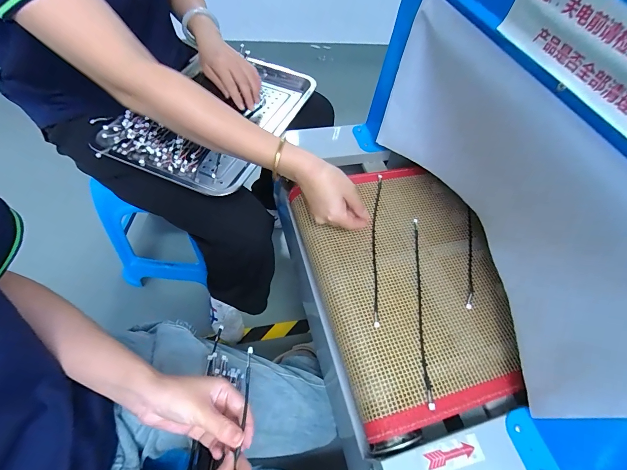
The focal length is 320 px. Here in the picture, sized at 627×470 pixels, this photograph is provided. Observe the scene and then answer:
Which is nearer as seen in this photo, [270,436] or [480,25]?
[480,25]

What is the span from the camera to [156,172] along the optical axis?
0.515 metres

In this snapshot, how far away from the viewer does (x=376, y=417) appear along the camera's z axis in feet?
1.220

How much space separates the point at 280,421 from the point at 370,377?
0.556 ft

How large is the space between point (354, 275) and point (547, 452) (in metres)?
0.295

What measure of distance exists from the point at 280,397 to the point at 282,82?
62.8 centimetres

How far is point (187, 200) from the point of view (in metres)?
0.573

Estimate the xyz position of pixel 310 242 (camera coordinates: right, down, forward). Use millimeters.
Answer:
(-4, 12, 509)

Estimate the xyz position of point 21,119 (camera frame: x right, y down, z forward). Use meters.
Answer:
(-1.576, -0.621, 1.703)

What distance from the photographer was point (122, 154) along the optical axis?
54.4 centimetres

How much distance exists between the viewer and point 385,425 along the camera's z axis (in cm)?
36.2

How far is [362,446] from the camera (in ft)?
1.299

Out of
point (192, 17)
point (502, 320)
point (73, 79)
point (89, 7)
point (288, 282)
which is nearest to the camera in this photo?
point (89, 7)

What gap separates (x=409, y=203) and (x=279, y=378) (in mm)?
363

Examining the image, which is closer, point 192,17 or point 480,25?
point 480,25

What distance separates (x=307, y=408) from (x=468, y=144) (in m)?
0.471

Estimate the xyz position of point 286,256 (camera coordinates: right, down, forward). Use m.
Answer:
(-0.094, 0.075, 1.119)

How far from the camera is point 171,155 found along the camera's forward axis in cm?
54.7

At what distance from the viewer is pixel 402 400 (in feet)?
1.246

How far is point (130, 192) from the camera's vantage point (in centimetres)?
60.1

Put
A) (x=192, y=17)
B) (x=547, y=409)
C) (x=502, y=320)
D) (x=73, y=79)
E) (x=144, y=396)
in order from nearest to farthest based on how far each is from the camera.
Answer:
(x=144, y=396) → (x=547, y=409) → (x=502, y=320) → (x=73, y=79) → (x=192, y=17)

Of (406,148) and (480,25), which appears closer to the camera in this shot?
(480,25)

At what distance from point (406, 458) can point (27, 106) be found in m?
0.820
